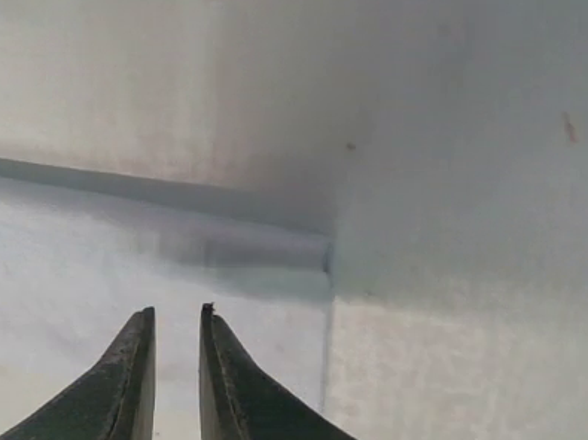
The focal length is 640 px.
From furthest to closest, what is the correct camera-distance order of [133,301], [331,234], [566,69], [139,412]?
[133,301] → [331,234] → [566,69] → [139,412]

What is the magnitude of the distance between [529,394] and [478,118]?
0.217 feet

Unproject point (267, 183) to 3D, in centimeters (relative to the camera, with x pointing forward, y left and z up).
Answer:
(14.5, 0.6, 0.8)

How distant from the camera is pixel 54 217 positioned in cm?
16.1

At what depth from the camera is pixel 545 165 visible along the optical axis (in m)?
0.13

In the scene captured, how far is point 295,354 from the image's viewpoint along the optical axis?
6.45 inches

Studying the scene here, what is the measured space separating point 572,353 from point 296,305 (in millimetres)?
60

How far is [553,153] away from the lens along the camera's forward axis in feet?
0.42

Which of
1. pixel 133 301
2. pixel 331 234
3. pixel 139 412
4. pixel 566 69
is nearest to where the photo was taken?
pixel 139 412

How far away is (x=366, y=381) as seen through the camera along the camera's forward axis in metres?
0.16

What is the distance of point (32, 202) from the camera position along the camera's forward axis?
0.16 m

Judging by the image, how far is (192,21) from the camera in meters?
0.13

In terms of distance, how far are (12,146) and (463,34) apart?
0.11m

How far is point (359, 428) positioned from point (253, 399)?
85mm

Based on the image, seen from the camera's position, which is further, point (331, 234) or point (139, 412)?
point (331, 234)

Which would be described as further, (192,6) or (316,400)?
(316,400)

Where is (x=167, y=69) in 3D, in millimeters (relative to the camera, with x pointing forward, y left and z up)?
(137, 27, 32)

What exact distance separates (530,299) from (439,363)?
26mm

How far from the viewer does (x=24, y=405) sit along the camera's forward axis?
200mm

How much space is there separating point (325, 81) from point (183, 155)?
0.04 meters

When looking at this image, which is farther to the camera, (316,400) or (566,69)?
(316,400)

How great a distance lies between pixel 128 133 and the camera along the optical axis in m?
0.15

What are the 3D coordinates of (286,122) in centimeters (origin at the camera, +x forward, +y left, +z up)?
(13.7, 0.2, 2.0)
